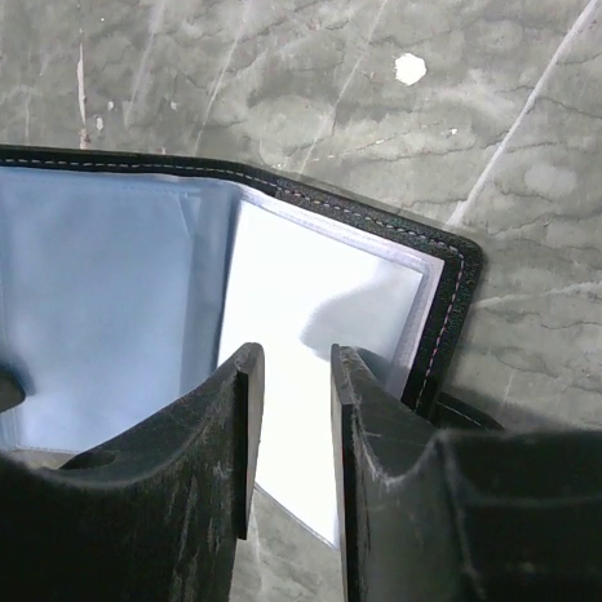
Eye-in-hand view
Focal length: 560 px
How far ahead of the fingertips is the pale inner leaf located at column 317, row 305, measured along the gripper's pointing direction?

0.014 meters

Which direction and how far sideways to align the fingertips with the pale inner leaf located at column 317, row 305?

0.005 meters to the right

